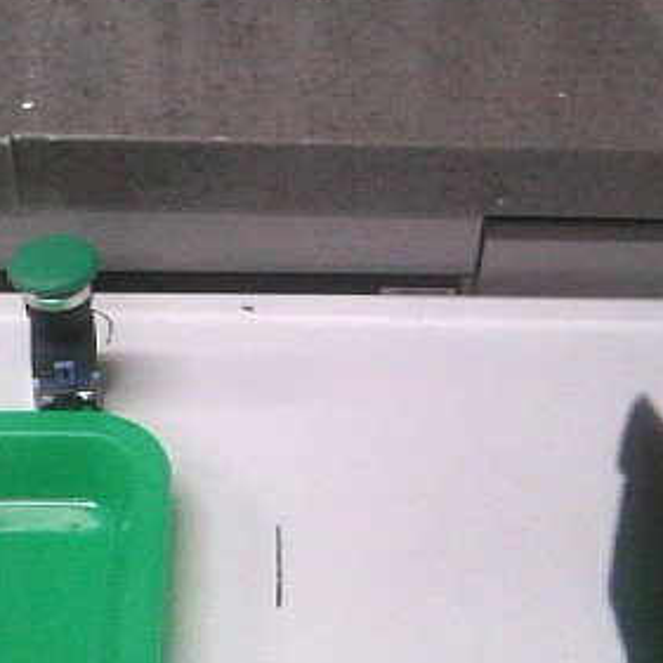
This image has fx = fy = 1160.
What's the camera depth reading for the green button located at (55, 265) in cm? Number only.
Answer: 49.1
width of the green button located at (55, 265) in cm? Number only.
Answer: 3.8
